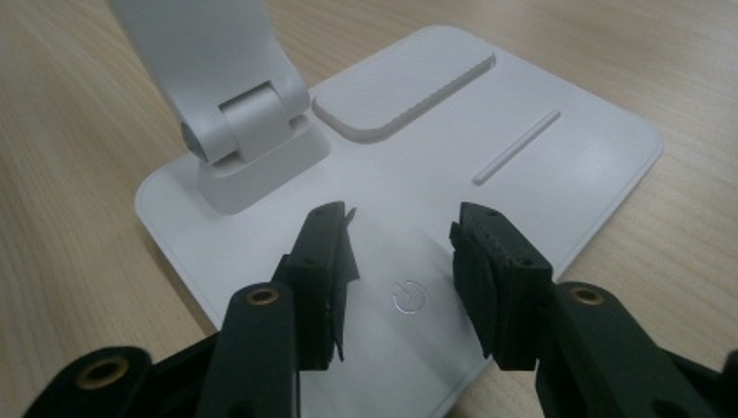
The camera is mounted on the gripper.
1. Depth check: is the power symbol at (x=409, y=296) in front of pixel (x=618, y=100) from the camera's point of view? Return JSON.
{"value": true}
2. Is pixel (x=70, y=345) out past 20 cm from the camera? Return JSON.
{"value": false}
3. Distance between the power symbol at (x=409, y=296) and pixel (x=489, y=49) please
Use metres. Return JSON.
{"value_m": 0.127}
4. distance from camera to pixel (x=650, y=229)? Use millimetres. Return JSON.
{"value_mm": 135}
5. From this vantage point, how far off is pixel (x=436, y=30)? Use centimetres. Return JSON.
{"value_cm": 18.6}
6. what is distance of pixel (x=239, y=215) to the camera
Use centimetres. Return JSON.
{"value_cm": 12.4}
